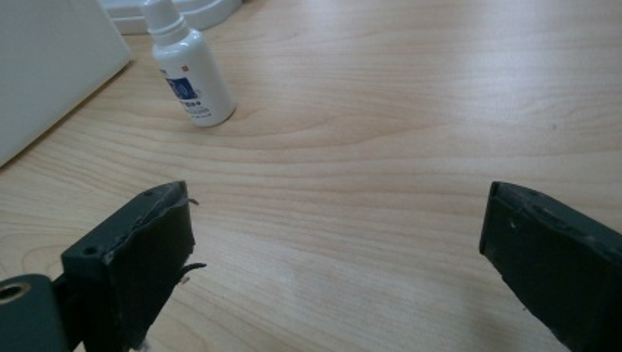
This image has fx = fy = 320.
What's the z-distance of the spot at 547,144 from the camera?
13.9cm
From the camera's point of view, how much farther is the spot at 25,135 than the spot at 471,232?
11.0cm
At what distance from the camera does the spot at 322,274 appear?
12.2cm
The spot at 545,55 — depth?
17.7cm
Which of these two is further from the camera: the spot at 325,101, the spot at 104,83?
the spot at 104,83
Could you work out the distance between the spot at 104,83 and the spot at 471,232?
31.0cm
